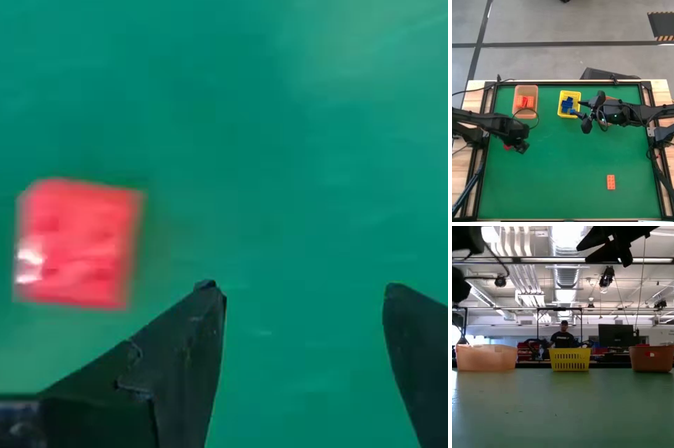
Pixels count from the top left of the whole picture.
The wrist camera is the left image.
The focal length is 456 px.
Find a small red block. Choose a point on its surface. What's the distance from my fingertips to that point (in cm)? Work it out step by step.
Where the fingertips would meet: pixel (306, 302), depth ≈ 11.0 cm
Small red block: pixel (79, 241), depth ≈ 16.3 cm
Forward = object depth - fingertip depth = 16.3 - 11.0 = 5.3 cm
Right of the fingertips ≈ -7.7 cm
Down from the fingertips ≈ -1.2 cm
Distance = sqrt(forward^2 + right^2 + down^2) = sqrt(5.3^2 + (-7.7)^2 + (-1.2)^2) = 9.4 cm
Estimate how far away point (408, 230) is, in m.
0.205
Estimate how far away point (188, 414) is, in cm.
7.5
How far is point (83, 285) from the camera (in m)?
0.167
